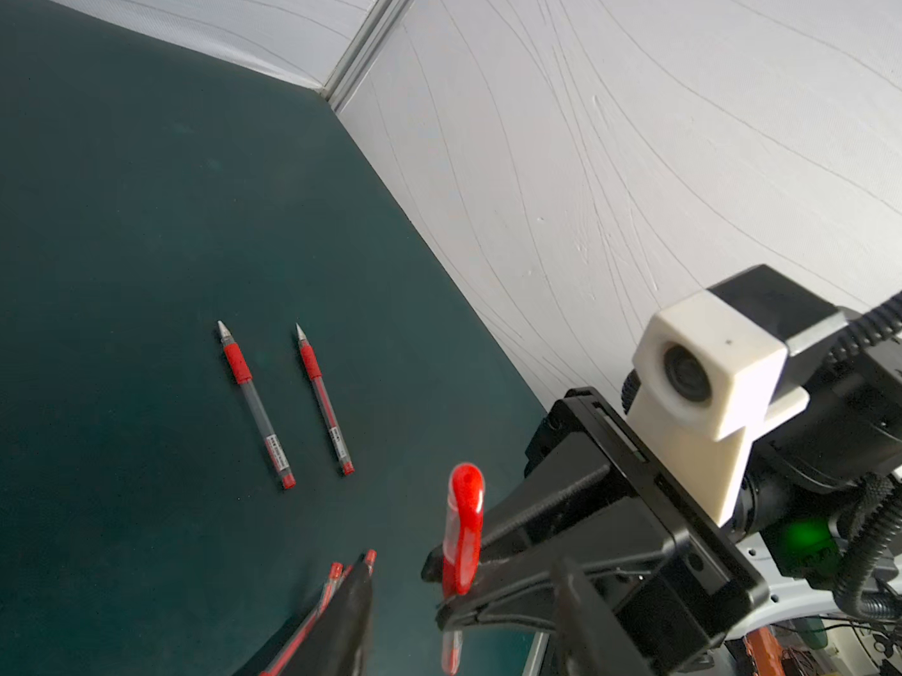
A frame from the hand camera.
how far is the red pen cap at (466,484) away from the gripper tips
The red pen cap at (466,484) is 1.0 inches away.

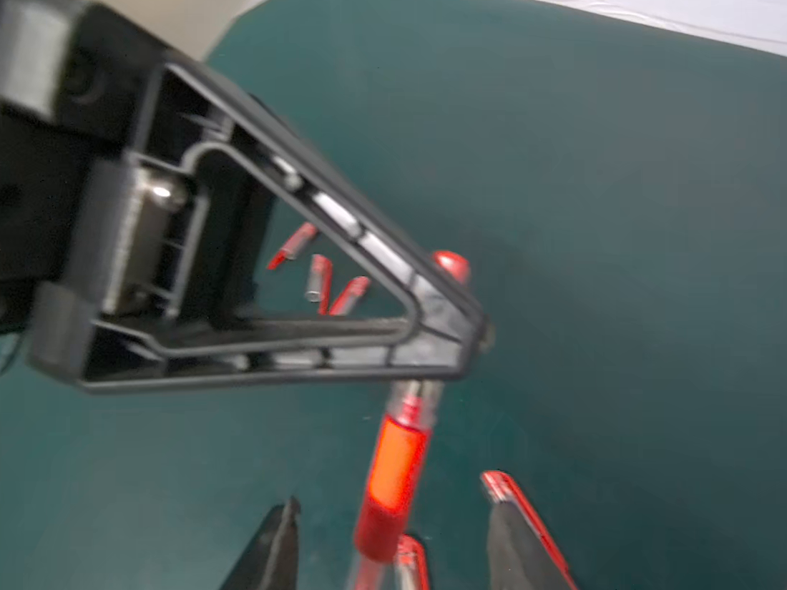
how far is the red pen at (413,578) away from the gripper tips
The red pen at (413,578) is 6.6 inches away.

